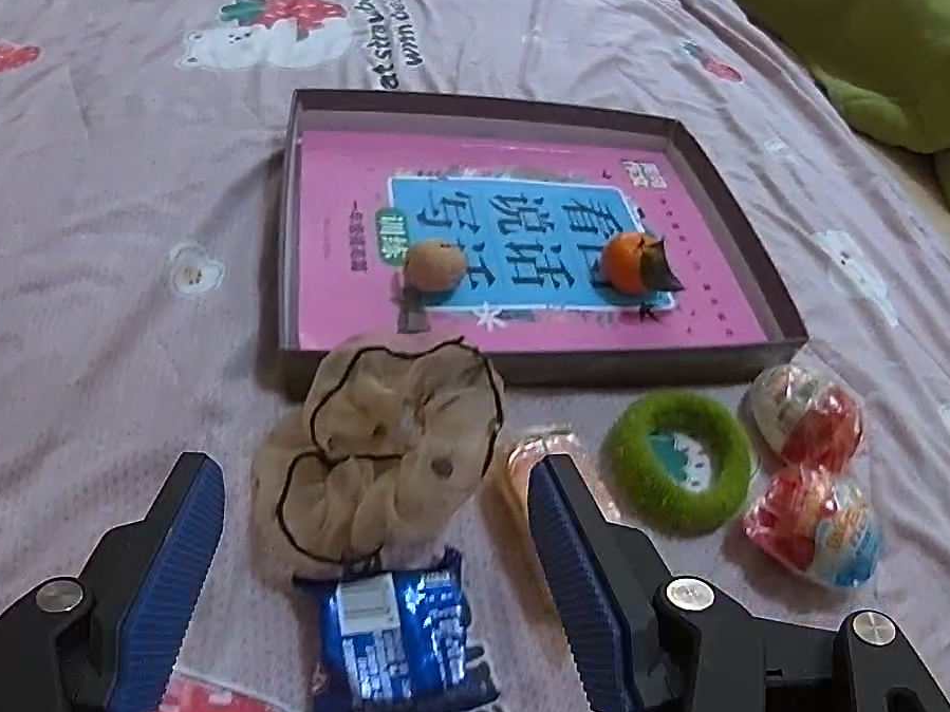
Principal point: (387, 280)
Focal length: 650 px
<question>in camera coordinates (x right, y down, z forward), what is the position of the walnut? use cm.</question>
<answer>2.7, -1.5, 34.2</answer>
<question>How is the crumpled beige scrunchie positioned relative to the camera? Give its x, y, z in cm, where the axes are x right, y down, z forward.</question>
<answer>0.0, 6.0, 25.1</answer>
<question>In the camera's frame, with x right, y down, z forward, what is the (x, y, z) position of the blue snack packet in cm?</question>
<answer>0.6, 12.1, 21.2</answer>
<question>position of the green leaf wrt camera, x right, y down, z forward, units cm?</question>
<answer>14.5, -2.1, 35.2</answer>
